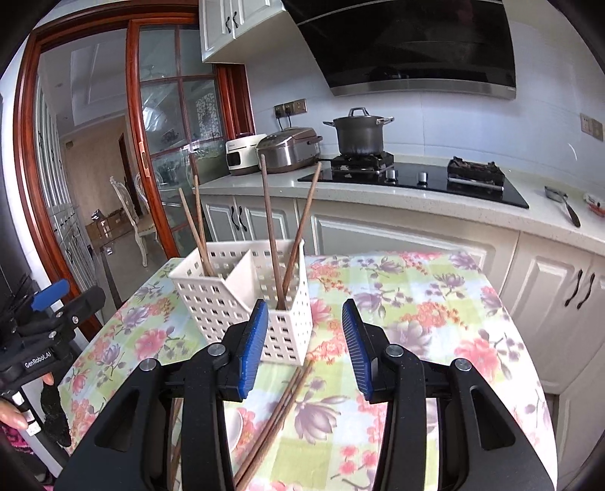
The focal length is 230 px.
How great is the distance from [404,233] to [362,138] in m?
0.406

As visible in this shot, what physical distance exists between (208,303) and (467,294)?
0.415 m

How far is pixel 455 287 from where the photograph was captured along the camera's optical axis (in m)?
0.363

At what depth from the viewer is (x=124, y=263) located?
2480 mm

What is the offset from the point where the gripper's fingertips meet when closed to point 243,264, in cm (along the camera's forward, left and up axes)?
(14.7, 7.4, 1.8)

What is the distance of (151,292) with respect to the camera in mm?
478

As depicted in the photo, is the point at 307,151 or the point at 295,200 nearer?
the point at 295,200

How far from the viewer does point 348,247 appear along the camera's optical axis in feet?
2.599

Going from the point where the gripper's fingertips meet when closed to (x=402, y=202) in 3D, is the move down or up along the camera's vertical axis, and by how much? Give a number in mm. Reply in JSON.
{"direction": "up", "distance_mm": 162}

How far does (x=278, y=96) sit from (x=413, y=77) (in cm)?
89.4

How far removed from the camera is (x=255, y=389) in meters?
0.255

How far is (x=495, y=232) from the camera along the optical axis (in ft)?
1.481

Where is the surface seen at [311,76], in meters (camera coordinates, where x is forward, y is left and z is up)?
(1.088, -0.046, 1.014)

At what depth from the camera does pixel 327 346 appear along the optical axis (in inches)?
12.08

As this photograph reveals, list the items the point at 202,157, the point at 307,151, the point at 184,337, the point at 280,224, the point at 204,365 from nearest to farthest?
the point at 204,365 → the point at 184,337 → the point at 280,224 → the point at 307,151 → the point at 202,157

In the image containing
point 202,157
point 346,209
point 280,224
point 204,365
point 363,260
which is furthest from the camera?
point 202,157

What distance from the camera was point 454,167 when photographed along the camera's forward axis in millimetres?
625

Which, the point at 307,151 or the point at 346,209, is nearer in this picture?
the point at 346,209

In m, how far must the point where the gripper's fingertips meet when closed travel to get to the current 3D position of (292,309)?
0.107

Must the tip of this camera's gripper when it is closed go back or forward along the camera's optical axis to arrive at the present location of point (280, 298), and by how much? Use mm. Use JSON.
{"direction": "forward", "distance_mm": 138}

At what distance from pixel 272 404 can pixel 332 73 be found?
4.033 ft

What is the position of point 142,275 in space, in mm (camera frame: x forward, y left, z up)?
(2111, 1776, -285)

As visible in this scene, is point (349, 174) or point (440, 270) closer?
point (440, 270)

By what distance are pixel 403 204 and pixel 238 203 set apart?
0.763 meters

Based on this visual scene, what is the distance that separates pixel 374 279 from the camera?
1.408 feet

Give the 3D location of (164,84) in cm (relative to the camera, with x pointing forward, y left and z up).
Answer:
(101.3, 89.4, 106.2)

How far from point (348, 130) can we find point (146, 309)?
871 millimetres
